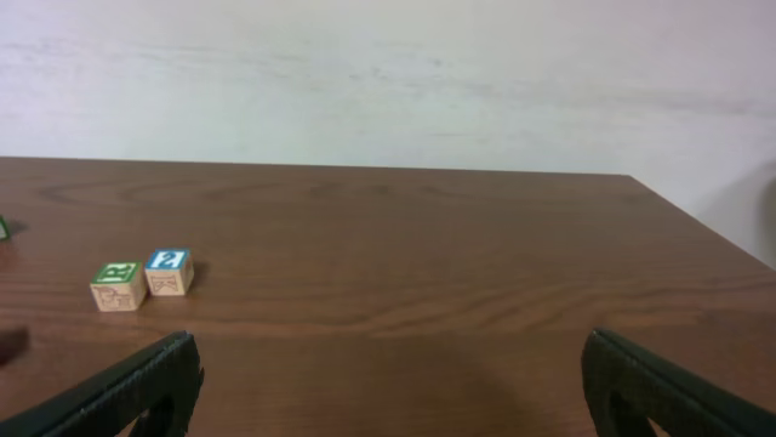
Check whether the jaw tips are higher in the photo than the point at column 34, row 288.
No
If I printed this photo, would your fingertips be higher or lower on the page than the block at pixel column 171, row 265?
Lower
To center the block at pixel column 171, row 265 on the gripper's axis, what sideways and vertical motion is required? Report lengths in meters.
Left: 0.187 meters / down: 0.109 meters
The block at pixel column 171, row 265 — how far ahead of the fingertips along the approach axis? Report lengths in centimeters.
About 22.1 centimeters
